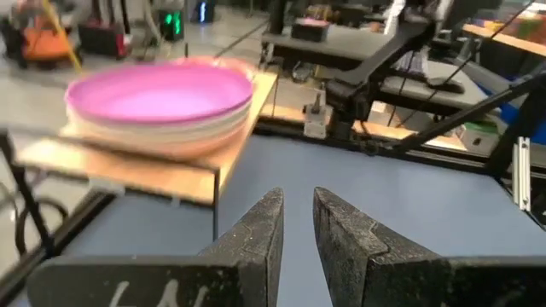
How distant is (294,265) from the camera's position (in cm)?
36.2

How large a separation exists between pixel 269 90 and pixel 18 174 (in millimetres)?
349

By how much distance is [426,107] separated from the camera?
84.1 cm

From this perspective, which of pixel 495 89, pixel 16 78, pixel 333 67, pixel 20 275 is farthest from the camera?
pixel 16 78

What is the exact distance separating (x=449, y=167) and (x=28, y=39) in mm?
3528

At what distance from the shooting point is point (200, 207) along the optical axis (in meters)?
0.24

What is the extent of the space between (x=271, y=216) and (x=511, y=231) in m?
0.57

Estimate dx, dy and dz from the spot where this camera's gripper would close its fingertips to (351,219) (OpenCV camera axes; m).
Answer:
(0.011, -0.001, -0.032)

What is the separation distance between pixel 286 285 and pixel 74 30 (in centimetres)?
363.5

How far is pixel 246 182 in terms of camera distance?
49.2 cm

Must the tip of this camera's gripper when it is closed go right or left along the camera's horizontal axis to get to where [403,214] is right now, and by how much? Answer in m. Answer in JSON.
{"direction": "right", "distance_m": 0.210}

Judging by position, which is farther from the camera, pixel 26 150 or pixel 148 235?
pixel 148 235

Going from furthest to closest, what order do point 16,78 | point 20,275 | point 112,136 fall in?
1. point 16,78
2. point 20,275
3. point 112,136

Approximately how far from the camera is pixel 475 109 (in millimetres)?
554

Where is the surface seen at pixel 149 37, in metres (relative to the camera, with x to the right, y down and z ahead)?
(-1.606, -1.525, 3.510)

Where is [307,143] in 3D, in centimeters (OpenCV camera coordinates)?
(7.3, -2.9, 63.0)

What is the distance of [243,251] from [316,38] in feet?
3.14

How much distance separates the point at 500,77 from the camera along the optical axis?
7.465ft

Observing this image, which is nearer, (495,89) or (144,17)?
(495,89)

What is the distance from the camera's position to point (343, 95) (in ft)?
1.91

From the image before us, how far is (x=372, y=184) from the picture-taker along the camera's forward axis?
53.3cm

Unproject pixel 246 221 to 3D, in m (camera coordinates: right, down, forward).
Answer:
(-0.008, 0.018, 0.076)

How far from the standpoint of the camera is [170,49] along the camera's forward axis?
344.2cm

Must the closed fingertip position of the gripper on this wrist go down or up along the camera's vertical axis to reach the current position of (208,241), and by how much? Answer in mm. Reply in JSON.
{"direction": "down", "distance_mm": 98}

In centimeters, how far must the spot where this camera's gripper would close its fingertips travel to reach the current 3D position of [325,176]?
43.7

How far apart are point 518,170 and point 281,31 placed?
769 mm
